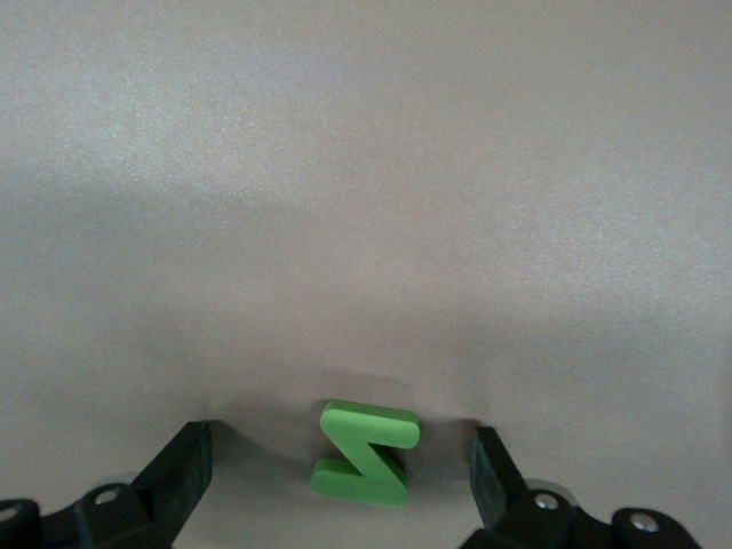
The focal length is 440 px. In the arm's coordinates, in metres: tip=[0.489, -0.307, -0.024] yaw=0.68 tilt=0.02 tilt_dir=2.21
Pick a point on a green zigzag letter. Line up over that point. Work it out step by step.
Green zigzag letter: pixel (370, 477)
Spot straight below the gripper: (341, 446)
Gap right in the picture ~ 0.011 m
Gap up in the picture ~ 0.000 m
Picture right, in the arm's axes = (cos(yaw), sin(yaw)) = (cos(0.68), sin(0.68)) = (0.778, 0.629)
Picture up, in the arm's axes = (-sin(yaw), cos(yaw)) = (-0.629, 0.778)
Move = gap right * picture right + gap up * picture up = 0.011 * (0.778, 0.629) + 0.000 * (-0.629, 0.778) = (0.009, 0.007) m
New position = tip + move = (0.489, -0.307) + (0.009, 0.007) = (0.498, -0.300) m
Length of the move = sqrt(0.009**2 + 0.007**2) = 0.011 m
Lined up to begin with (within 0.02 m)? 0.011 < 0.02, so yes
